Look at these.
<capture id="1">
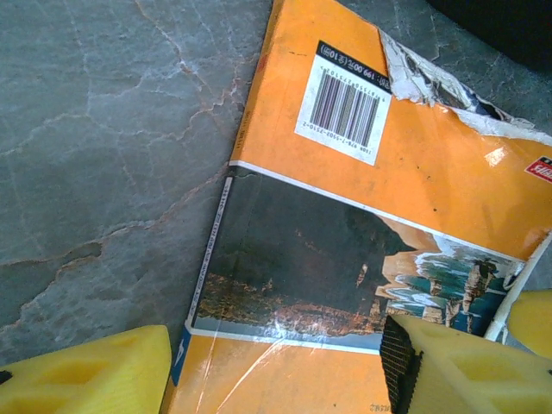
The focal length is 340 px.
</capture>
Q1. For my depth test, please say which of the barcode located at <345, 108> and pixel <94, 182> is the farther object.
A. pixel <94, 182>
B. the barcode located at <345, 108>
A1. B

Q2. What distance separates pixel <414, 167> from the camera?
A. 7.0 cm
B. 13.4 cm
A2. B

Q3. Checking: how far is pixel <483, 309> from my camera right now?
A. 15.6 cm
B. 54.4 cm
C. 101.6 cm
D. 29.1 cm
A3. A

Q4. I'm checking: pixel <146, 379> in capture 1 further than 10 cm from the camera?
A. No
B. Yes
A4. A

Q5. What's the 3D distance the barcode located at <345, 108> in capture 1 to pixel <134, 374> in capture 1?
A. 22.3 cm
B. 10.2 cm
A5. B

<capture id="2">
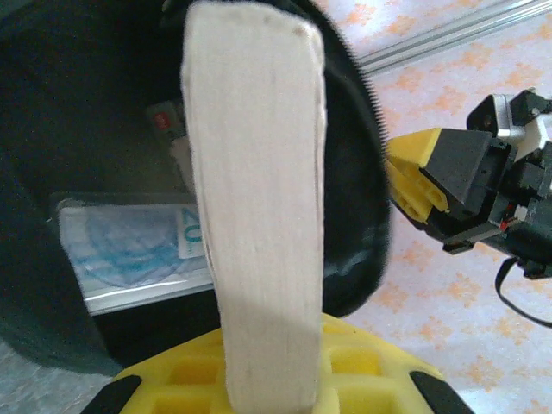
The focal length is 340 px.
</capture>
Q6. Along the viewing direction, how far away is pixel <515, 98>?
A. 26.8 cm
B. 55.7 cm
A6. A

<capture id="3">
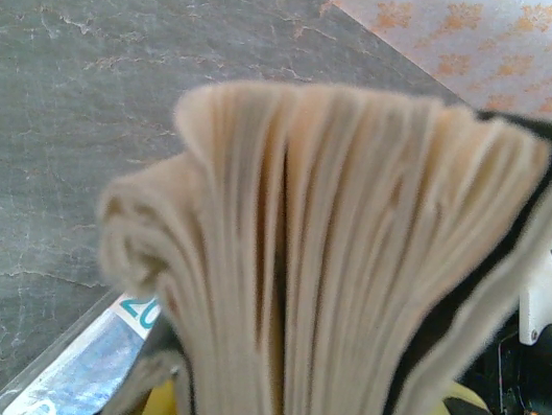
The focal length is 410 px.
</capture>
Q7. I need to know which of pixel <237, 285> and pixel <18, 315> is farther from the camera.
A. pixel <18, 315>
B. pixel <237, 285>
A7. A

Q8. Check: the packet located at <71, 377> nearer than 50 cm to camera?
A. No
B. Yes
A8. B

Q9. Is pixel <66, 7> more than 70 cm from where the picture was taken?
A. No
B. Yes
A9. A

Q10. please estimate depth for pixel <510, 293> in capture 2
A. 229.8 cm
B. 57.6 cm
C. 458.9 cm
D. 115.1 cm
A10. B

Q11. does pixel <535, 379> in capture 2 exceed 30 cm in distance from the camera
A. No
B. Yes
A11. B

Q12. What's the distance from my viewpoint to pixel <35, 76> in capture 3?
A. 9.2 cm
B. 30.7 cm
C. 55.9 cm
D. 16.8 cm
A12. B

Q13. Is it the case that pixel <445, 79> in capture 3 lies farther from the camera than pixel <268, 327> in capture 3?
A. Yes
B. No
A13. A

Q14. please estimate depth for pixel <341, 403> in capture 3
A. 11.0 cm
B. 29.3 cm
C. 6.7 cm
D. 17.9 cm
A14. C

